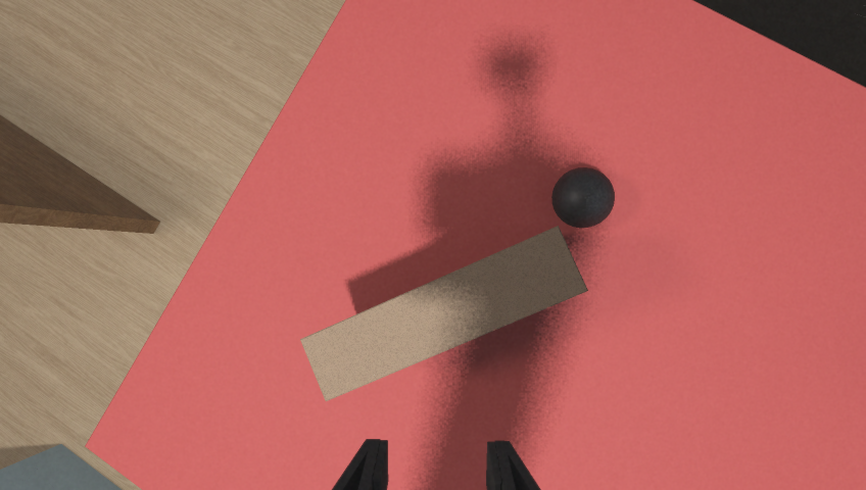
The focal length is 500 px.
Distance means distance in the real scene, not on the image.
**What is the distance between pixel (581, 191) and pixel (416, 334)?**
approximately 0.20 meters

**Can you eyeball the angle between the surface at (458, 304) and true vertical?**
approximately 90°

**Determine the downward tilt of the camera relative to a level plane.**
approximately 82°

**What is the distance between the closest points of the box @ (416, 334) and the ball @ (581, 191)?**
approximately 0.02 meters

